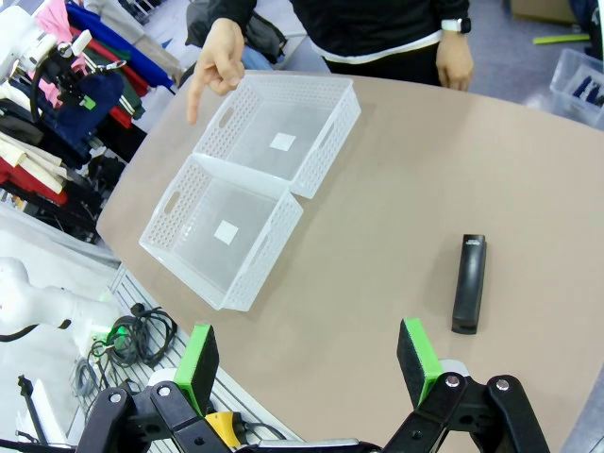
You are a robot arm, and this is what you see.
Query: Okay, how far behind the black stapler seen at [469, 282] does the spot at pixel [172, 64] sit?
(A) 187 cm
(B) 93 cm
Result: A
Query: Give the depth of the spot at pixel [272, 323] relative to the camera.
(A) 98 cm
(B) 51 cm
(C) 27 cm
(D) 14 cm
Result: B
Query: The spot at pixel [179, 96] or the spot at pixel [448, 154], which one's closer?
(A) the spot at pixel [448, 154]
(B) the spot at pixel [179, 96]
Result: A
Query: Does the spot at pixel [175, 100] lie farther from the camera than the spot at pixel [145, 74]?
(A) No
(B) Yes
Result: A
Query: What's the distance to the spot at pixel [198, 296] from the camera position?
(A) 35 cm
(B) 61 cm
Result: B
